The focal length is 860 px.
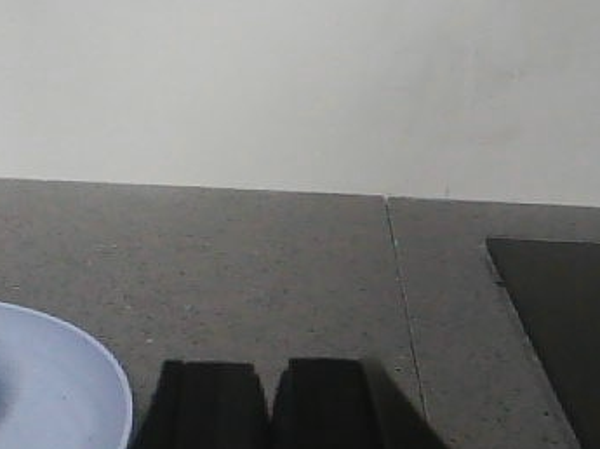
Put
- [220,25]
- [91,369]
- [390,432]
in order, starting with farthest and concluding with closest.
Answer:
[220,25] > [91,369] > [390,432]

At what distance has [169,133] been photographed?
26.67 inches

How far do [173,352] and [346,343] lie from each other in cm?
8.7

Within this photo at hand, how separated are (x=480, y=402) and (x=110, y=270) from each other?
0.238 meters

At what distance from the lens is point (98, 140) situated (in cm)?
68.2

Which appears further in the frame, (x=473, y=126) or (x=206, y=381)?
(x=473, y=126)

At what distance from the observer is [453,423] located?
372 millimetres

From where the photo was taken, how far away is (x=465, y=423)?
0.372 meters

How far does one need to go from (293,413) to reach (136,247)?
465 millimetres

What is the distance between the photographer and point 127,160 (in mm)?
687

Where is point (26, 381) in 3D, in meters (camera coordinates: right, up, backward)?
(-0.113, -0.065, -0.358)

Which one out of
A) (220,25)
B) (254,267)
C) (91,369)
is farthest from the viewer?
(220,25)

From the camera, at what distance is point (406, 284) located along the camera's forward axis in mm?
513

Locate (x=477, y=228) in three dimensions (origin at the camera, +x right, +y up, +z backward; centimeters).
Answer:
(12.5, -0.3, -61.6)

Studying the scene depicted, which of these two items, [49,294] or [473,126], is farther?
[473,126]

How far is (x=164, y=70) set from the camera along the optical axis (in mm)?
661

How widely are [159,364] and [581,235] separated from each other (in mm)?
334

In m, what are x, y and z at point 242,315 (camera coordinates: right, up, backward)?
(-0.031, -0.049, -0.464)

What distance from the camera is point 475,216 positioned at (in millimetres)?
642

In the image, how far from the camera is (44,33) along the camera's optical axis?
25.82 inches

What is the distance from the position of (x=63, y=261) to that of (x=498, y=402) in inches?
10.88

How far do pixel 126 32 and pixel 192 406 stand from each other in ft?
1.931
